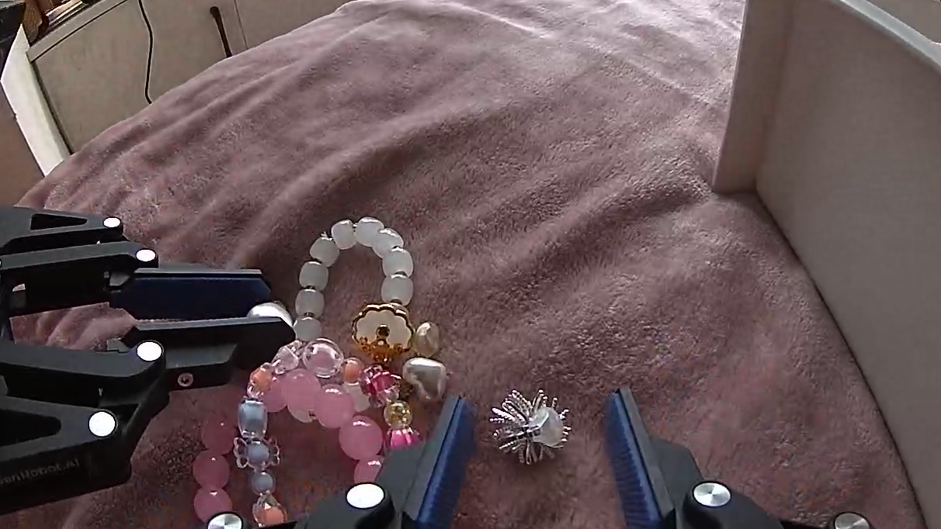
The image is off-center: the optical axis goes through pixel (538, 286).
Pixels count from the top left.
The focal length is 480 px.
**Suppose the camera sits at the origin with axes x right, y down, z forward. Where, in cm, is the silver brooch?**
(-0.2, 3.6, 11.6)

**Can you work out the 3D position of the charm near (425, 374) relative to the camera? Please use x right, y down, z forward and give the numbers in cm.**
(-3.2, 2.5, 12.8)

